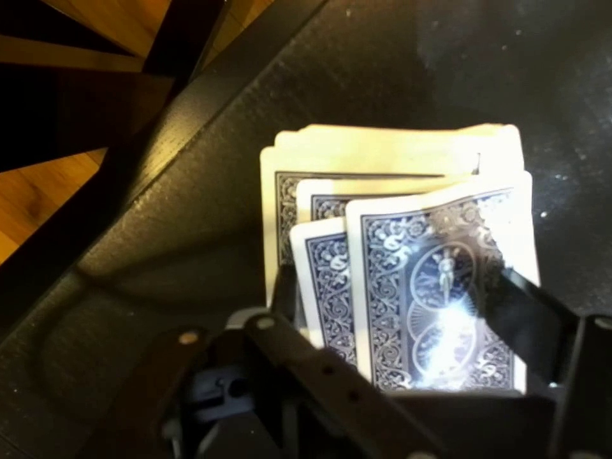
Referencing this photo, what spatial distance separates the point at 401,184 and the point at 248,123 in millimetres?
53

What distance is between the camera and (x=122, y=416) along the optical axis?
87 mm

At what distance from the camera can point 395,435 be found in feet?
0.240

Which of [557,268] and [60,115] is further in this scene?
[60,115]

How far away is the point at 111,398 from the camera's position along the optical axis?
0.188 metres

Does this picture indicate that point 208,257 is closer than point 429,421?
No

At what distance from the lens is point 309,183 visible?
0.152m

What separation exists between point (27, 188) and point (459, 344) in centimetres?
104.2

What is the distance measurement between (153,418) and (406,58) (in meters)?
0.120

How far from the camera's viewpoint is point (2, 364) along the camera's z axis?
0.186m

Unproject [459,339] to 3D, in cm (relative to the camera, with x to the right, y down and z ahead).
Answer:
(5.2, 3.7, 15.8)

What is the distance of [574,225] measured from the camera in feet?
0.514

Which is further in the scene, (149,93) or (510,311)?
(149,93)

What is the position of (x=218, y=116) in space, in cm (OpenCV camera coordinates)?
(-2.8, -3.7, 15.3)

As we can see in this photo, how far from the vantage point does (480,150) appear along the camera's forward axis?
0.484 feet

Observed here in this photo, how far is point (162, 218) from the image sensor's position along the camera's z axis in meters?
0.164

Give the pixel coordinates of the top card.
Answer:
(386, 287)
